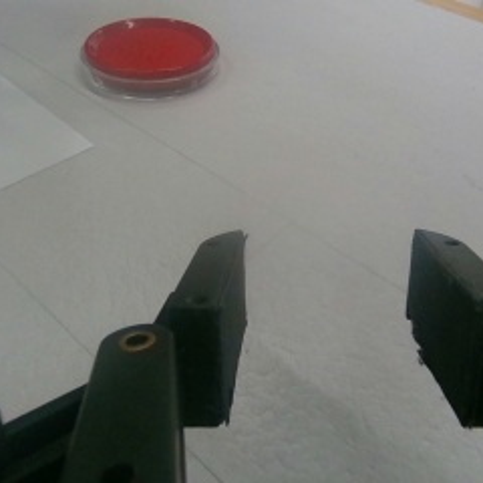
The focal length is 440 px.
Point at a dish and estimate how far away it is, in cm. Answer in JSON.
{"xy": [149, 49], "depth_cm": 26.0}
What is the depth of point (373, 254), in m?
0.18
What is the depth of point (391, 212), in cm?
19.9
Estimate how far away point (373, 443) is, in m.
0.13
